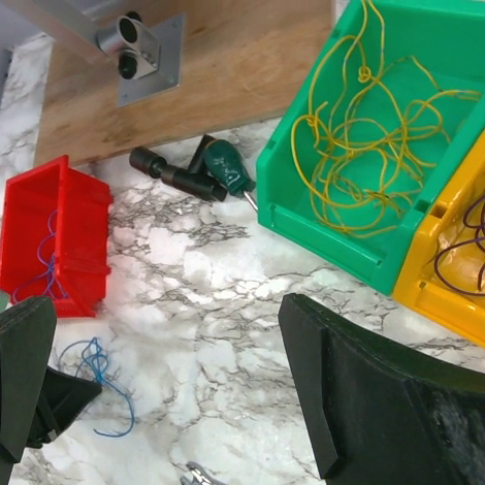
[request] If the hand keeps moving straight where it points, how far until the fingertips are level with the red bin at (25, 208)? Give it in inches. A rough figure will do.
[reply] 12 inches
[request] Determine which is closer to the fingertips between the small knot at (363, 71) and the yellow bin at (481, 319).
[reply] the yellow bin
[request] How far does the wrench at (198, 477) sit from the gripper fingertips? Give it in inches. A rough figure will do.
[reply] 11 inches
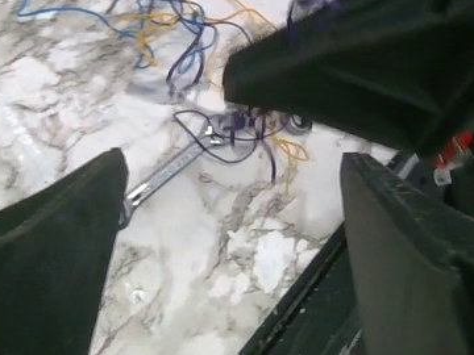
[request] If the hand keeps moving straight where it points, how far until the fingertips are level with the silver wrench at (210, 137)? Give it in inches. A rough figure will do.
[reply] 7 inches
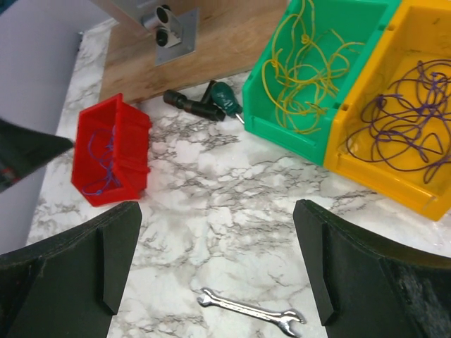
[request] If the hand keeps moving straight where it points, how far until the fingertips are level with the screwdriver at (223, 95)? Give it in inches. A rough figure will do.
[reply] 11 inches
